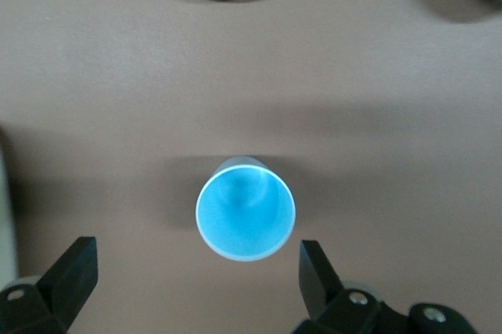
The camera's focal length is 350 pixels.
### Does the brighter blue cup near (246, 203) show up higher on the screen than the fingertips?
yes

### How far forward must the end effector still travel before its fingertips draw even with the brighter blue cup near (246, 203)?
180 mm

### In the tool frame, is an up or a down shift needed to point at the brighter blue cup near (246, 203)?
down

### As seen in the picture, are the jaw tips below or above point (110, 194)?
below

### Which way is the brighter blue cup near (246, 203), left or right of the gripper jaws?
right

